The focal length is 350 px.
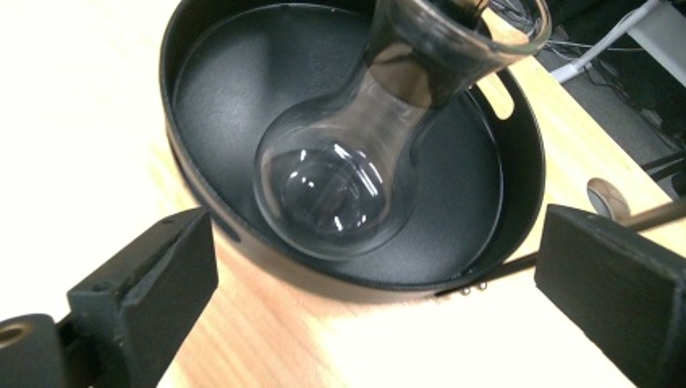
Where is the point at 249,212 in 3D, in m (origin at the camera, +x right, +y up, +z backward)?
(-0.052, -0.011, -0.196)

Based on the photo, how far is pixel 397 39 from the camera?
0.103 meters

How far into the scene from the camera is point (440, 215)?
237 millimetres

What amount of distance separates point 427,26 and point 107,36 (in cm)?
21.8

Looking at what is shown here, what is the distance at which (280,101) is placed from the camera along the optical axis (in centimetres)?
24.0

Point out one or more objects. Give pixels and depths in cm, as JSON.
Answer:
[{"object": "flask", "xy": [337, 186], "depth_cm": 17.1}]

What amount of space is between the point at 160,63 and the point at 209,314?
0.410 ft

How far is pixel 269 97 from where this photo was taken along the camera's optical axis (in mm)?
238

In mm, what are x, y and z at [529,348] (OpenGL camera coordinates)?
(118, -98, -221)

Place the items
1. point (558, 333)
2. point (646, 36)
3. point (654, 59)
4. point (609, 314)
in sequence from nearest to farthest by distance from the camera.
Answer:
point (609, 314) < point (558, 333) < point (646, 36) < point (654, 59)

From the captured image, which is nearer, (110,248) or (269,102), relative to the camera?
(110,248)

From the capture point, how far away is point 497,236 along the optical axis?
234 mm

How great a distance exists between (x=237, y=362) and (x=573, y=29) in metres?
1.993

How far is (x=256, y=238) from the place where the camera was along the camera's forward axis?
155mm

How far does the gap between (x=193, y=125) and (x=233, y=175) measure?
0.040m

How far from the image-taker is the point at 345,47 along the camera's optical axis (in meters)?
0.285

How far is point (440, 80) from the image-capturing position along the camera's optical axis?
0.351 ft

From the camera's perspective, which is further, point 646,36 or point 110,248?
point 646,36
